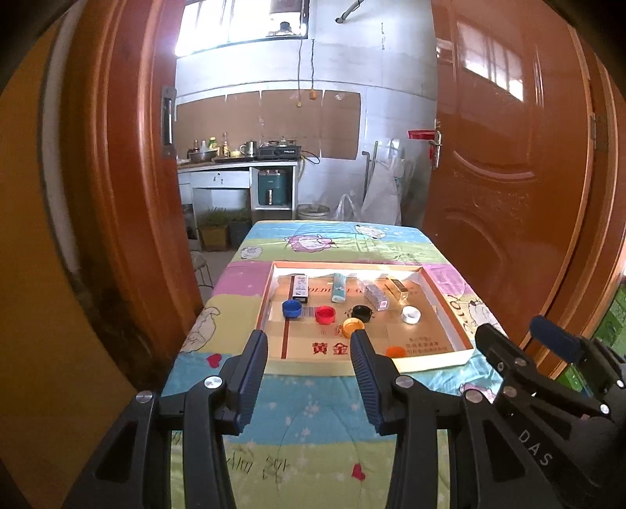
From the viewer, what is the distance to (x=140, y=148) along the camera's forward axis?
0.188m

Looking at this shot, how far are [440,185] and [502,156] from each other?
1.429 feet

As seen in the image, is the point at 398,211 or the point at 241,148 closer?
the point at 398,211

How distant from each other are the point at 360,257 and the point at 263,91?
2.043m

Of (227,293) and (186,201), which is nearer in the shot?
(227,293)

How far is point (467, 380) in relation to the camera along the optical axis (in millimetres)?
256

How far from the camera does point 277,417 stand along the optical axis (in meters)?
0.227

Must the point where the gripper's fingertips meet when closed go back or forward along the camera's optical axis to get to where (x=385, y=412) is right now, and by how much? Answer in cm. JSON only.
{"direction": "back", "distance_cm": 6.4}

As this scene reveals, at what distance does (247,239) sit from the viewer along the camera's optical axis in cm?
62.6

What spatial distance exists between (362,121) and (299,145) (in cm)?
61.2

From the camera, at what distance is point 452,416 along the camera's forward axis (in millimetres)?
61

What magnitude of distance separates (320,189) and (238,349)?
6.671 feet

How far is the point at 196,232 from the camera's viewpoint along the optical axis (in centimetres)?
188.5

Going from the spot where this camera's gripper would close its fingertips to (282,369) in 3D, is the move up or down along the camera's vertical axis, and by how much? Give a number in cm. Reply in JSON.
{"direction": "down", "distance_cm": 7.8}

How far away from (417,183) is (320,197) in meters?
0.920

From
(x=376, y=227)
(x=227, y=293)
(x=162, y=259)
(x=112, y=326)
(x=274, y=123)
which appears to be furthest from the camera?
(x=274, y=123)

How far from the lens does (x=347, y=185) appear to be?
2114 mm

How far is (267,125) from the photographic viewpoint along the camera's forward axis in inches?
72.84

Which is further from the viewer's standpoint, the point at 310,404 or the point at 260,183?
the point at 260,183

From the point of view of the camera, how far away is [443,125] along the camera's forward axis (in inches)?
32.77

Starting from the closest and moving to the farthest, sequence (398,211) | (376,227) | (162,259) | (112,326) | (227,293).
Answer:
(112,326) → (162,259) → (227,293) → (376,227) → (398,211)

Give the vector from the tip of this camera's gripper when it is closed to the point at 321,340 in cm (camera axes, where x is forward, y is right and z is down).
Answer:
(19.4, 1.4, 5.7)

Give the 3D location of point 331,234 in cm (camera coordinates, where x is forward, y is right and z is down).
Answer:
(66.6, 5.8, -11.1)

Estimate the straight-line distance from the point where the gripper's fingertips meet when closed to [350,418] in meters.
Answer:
0.164

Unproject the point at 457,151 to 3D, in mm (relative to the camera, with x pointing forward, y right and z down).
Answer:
(777, 615, -514)

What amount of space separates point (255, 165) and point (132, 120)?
160.9 centimetres

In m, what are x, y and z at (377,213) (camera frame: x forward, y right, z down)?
(1.555, 0.454, -0.412)
